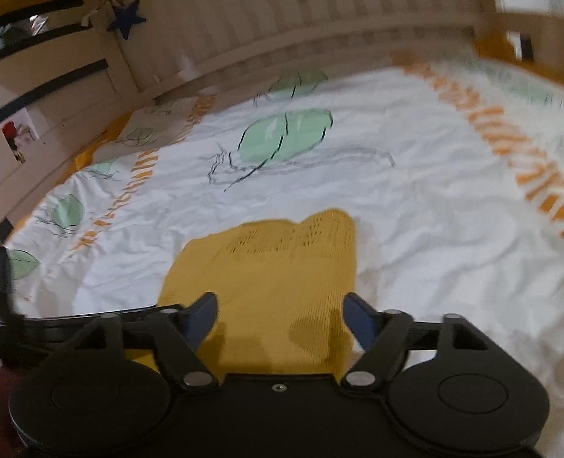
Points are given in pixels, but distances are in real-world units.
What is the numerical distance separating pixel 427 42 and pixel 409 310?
1.220 meters

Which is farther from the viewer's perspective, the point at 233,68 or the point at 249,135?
the point at 233,68

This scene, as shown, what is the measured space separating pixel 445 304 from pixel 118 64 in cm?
167.3

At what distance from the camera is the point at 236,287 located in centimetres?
21.9

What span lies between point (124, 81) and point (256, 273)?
4.985 feet

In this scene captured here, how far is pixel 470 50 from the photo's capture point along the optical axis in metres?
0.738

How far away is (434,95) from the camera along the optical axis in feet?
1.578

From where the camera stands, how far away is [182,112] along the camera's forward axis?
1.043 meters

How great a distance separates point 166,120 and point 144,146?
8.26 inches

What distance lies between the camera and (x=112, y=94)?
1.108 metres

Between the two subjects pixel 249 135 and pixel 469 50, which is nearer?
pixel 249 135

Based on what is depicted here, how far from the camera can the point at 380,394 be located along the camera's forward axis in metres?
0.051

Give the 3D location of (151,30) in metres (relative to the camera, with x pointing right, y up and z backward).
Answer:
(-0.677, 1.039, -1.038)

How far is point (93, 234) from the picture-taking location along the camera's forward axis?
51.0cm

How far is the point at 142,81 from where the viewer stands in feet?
4.040

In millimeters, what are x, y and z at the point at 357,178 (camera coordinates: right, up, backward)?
(100, 67, -353)

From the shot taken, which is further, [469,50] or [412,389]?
[469,50]
